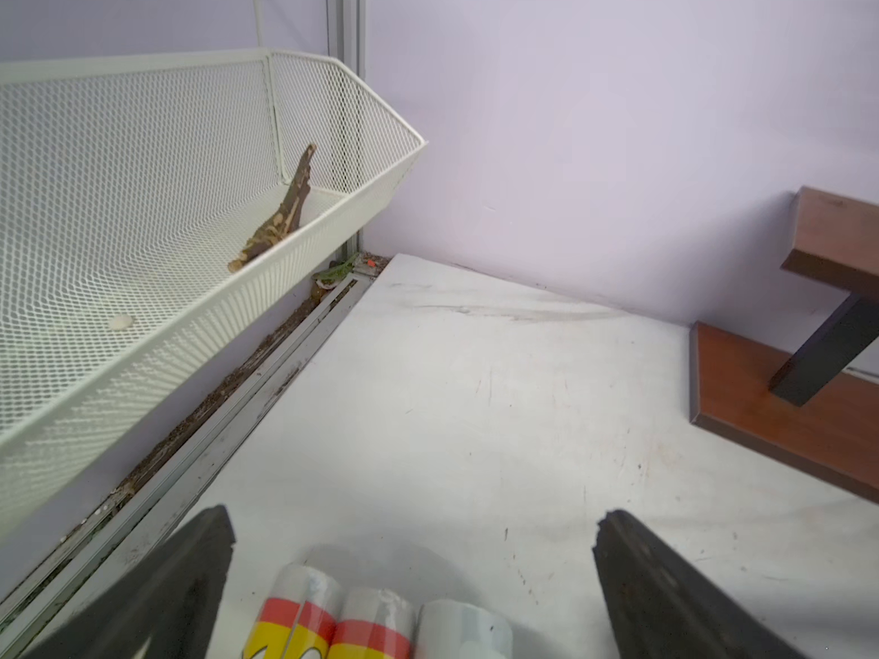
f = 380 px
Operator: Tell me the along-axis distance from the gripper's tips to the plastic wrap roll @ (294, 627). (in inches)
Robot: 1.5 inches
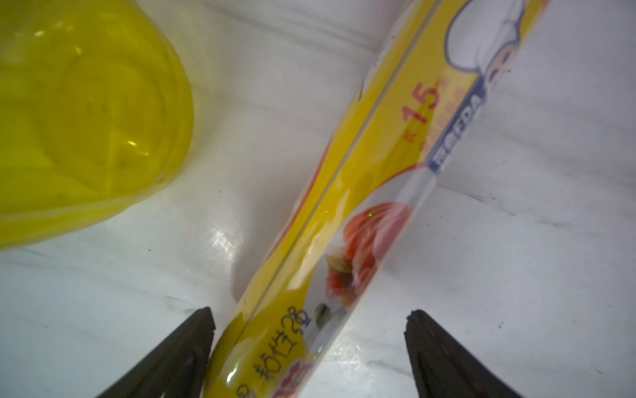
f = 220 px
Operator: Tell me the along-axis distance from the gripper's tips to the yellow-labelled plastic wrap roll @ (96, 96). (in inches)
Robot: 1.7 inches
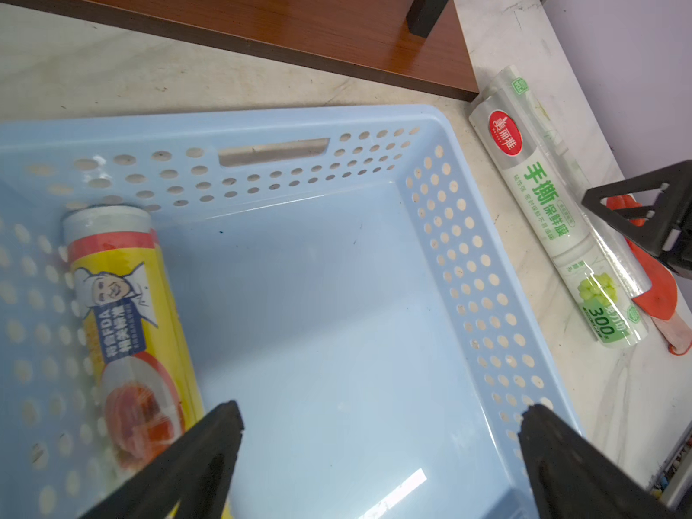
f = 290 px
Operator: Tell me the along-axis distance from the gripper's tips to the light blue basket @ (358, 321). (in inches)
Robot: 5.0 inches
